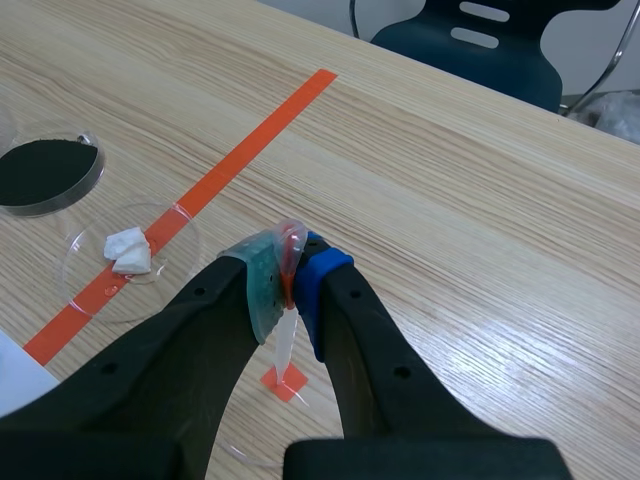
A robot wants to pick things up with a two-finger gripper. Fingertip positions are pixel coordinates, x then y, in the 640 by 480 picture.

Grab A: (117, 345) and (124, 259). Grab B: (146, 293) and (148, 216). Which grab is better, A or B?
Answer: B

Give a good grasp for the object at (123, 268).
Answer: [[98, 279], [163, 232]]

